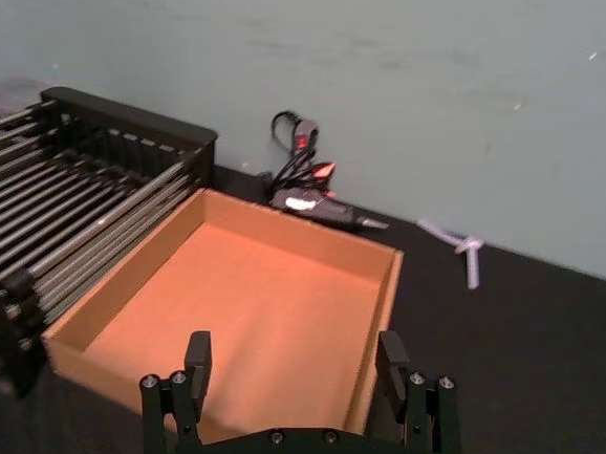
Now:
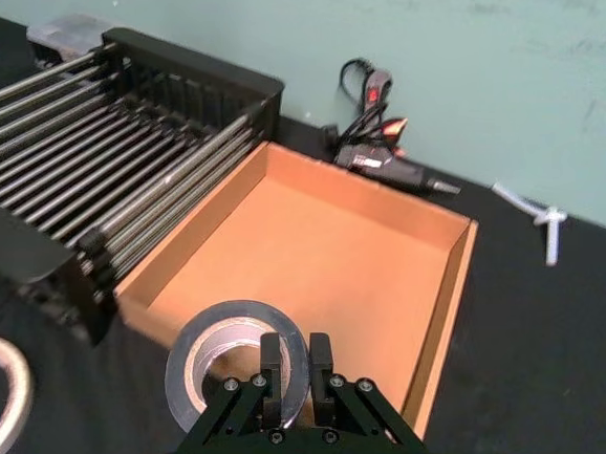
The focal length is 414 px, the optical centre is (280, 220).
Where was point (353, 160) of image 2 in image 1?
[287, 203]
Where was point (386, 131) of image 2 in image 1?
[316, 174]
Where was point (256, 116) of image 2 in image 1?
[191, 164]
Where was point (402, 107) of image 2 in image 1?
[330, 153]
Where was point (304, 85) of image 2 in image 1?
[239, 137]
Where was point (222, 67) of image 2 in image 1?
[158, 120]
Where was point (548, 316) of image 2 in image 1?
[473, 334]
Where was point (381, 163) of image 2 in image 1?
[313, 204]
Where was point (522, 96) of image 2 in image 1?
[431, 139]
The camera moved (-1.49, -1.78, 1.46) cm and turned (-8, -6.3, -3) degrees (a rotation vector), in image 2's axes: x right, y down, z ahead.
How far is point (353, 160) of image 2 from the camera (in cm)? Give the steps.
In image 1: (287, 203)
Lens distortion: small
With the camera's turn undone = (287, 203) rotated by (8, 6.3, 3) degrees = (336, 146)
Shift in x = 336 - 353 = -17 px
Pixels from centre = 336 - 280 = 56 px
Depth = (focal length * move right - pixels from centre * move ahead) / shift = (414 * (-1.49) - 56 * 1.46) / (-17) = (-616.86 - 81.76) / (-17) = -698.62 / (-17) = 41.1 cm
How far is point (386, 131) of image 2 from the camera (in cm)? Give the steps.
In image 1: (316, 174)
Lens distortion: small
With the camera's turn undone = (316, 174) rotated by (8, 6.3, 3) degrees = (368, 116)
Shift in x = 368 - 386 = -18 px
Pixels from centre = 368 - 280 = 88 px
Depth = (focal length * move right - pixels from centre * move ahead) / shift = (414 * (-1.49) - 88 * 1.46) / (-18) = (-616.86 - 128.48) / (-18) = -745.34 / (-18) = 41.4 cm
